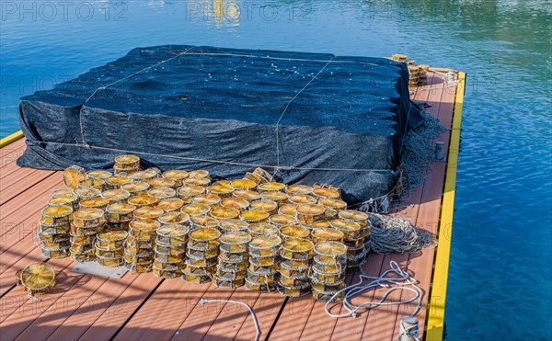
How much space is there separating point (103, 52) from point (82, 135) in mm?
21782

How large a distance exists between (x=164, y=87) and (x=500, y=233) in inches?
360

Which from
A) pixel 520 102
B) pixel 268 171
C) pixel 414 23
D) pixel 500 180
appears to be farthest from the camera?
pixel 414 23

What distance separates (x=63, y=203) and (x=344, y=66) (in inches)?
336

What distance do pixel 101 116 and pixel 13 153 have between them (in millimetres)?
3154

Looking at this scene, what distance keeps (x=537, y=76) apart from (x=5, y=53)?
26.1 meters

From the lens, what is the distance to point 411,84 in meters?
20.9

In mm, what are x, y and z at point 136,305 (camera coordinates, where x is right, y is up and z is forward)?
(-1983, -1924, 9094)

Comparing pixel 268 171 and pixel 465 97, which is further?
pixel 465 97

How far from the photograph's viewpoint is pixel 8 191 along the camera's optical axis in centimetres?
1293

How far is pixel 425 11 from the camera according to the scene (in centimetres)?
4231

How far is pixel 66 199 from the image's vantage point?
10.9 m

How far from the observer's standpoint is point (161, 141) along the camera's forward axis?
43.4ft

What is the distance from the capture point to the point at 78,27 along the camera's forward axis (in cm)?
4006

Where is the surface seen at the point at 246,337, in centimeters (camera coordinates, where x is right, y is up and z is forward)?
(-39, -221, 842)

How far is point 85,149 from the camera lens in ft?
45.4

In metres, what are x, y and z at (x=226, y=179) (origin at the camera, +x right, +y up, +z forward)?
(-1.00, -0.19, 13.04)

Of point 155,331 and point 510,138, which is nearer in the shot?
point 155,331

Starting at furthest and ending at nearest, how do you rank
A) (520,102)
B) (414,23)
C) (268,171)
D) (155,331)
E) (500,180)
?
(414,23) → (520,102) → (500,180) → (268,171) → (155,331)

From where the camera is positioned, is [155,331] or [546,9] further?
[546,9]

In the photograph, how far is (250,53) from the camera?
18.0 meters

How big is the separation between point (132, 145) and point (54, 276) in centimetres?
458

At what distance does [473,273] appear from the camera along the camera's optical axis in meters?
14.7
